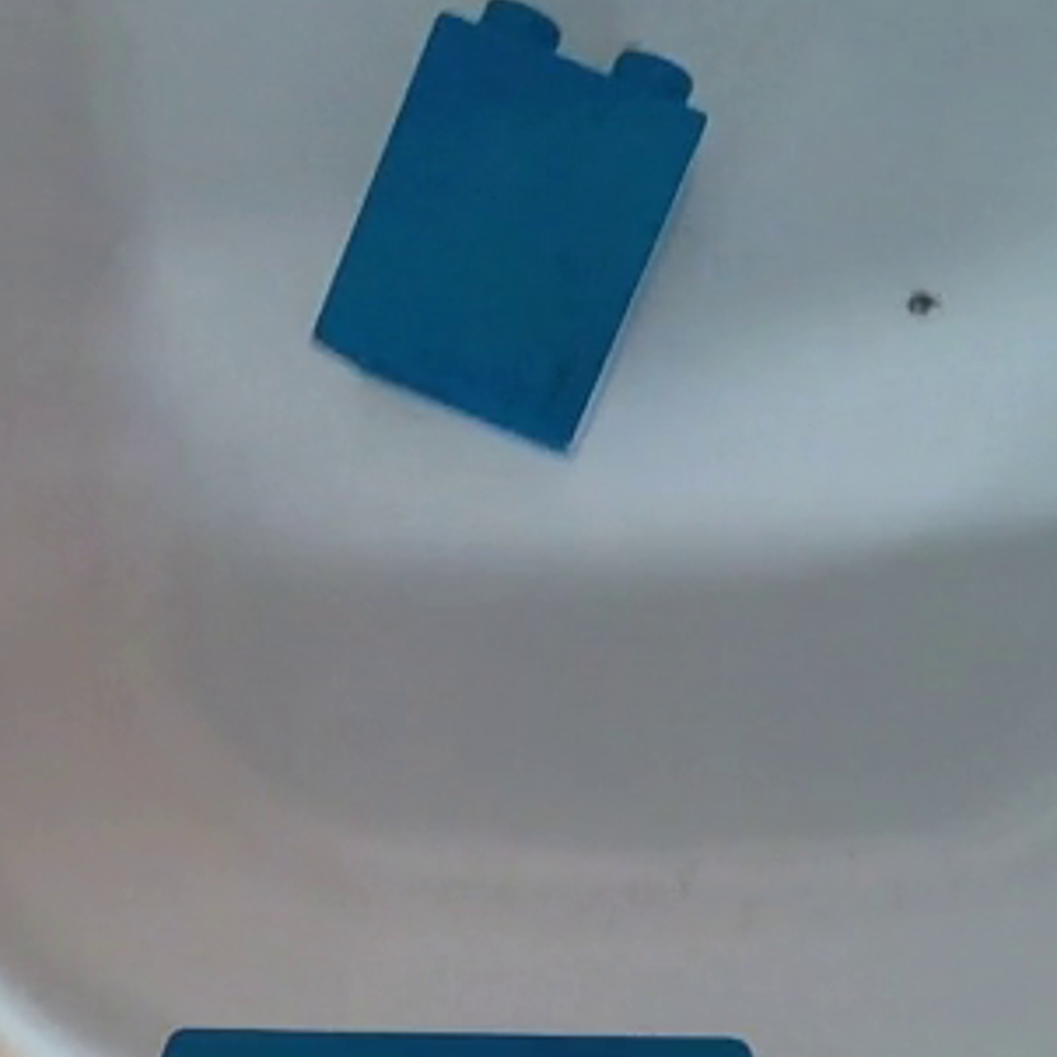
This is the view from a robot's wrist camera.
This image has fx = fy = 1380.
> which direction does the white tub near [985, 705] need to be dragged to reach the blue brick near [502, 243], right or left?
left
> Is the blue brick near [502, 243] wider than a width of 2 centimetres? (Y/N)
Y
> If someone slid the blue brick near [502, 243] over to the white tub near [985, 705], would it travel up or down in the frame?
down
